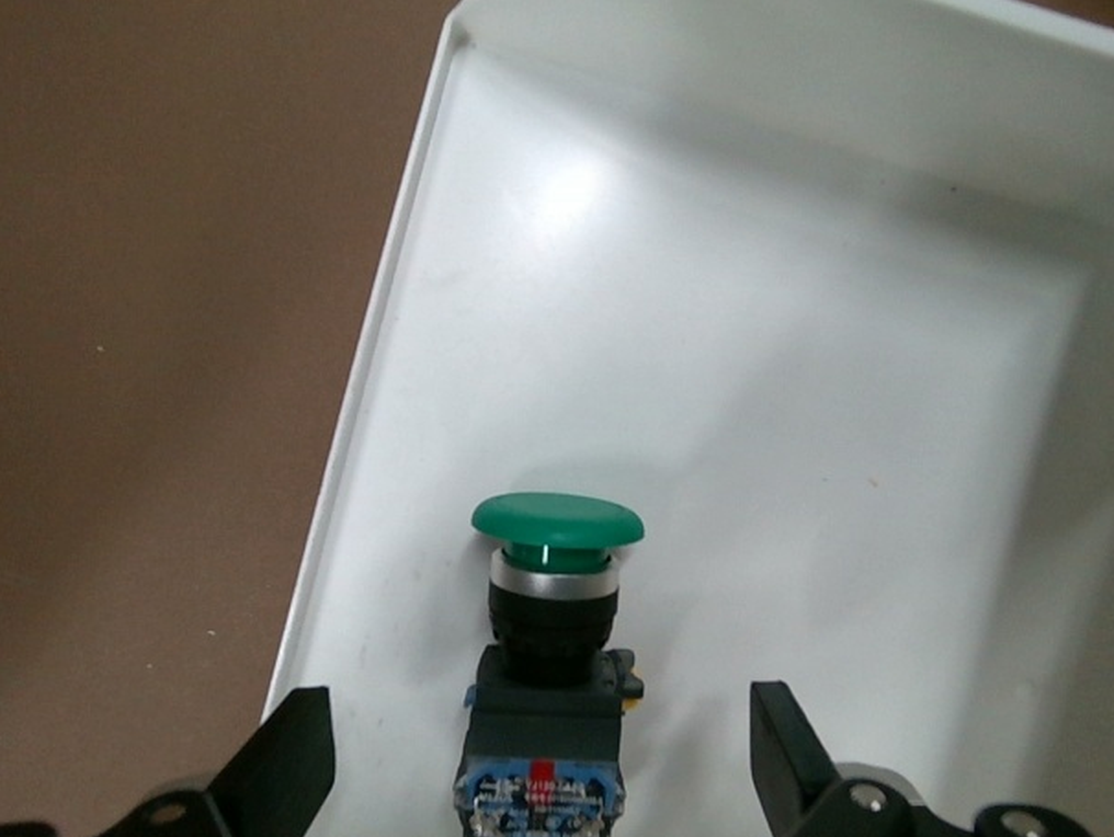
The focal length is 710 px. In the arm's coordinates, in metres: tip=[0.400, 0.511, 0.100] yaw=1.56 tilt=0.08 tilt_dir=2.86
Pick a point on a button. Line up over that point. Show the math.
Button: at (545, 668)
Spot straight below the gripper: (542, 699)
Error right in the picture ≈ 0.001 m
Error up in the picture ≈ 0.012 m
Picture right, in the arm's axes = (cos(yaw), sin(yaw)) = (cos(1.56), sin(1.56)) = (0.011, 1.000)
Picture up, in the arm's axes = (-sin(yaw), cos(yaw)) = (-1.000, 0.011)
Move = error right × picture right + error up × picture up = 0.001 × (0.011, 1.000) + 0.012 × (-1.000, 0.011) = (-0.012, 0.001) m
Goal = tip + move = (0.400, 0.511) + (-0.012, 0.001) = (0.388, 0.512) m
Length of the move = √((-0.012)² + 0.001²) = 0.012 m
Lined up already (within 0.02 m)? 0.012 < 0.02, so yes
